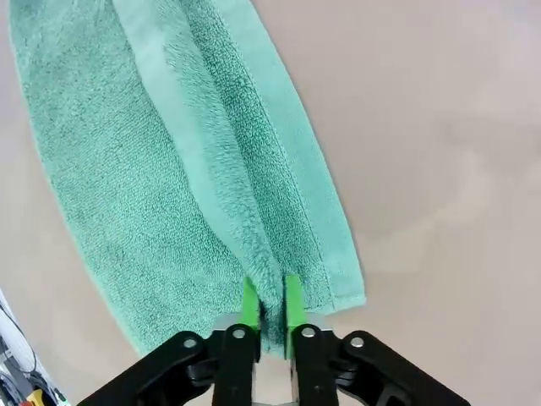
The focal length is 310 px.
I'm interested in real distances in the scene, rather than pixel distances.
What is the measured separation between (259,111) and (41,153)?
16.8 cm

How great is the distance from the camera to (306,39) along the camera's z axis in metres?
0.136

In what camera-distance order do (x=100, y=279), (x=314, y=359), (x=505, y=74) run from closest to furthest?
1. (x=314, y=359)
2. (x=505, y=74)
3. (x=100, y=279)

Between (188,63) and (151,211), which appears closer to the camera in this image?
(188,63)

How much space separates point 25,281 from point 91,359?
0.339ft

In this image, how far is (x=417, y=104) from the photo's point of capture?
0.435ft

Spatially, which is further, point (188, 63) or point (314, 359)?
point (188, 63)

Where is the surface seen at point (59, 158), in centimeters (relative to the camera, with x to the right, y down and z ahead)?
(-14.2, -3.4, 16.9)

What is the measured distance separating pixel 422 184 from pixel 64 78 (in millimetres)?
223

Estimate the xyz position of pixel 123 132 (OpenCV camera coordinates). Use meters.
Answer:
(-0.083, -0.043, 0.155)

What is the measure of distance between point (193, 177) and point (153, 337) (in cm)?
11.8

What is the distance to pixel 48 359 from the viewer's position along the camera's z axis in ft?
0.844

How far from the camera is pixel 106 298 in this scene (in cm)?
20.0

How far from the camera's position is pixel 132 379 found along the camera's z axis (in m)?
0.078

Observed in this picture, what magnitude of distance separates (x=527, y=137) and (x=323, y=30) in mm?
125

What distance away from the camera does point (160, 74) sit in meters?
0.138

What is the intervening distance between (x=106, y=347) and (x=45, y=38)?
0.251 metres

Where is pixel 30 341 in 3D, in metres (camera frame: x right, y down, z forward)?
(-0.291, 0.160, 0.259)

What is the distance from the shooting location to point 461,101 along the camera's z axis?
0.416 ft

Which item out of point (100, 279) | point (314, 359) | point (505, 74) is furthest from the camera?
point (100, 279)

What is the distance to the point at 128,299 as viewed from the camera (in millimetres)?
185

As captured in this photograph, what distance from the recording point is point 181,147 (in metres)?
0.148
